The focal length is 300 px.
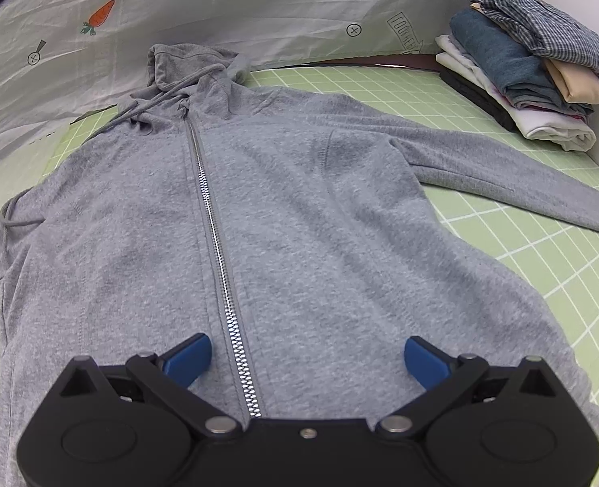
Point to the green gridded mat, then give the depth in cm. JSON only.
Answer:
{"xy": [546, 275], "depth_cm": 18.4}

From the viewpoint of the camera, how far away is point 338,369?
13.7 cm

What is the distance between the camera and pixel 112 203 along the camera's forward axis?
210mm

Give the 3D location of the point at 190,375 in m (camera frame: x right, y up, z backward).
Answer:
(-0.043, -0.050, -0.102)

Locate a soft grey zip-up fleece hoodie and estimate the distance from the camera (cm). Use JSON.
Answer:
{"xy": [305, 227], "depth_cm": 19.9}

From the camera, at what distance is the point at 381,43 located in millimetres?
470

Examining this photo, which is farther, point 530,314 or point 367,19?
point 367,19

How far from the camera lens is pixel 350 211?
0.696 ft

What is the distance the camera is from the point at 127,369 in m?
0.072

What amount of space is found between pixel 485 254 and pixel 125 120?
0.384 m

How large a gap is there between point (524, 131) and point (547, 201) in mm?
171

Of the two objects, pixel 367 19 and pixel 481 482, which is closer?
pixel 481 482

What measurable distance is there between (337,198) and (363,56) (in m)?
0.440

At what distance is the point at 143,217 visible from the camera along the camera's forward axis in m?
0.201

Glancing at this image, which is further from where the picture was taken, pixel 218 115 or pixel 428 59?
pixel 428 59

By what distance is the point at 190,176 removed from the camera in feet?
0.751

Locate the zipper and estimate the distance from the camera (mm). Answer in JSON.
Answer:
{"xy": [217, 244], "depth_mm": 189}

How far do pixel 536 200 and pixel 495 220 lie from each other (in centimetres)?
7.8

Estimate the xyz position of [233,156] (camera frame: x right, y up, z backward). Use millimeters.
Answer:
(-56, 74, -243)

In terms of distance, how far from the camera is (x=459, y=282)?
0.156 m
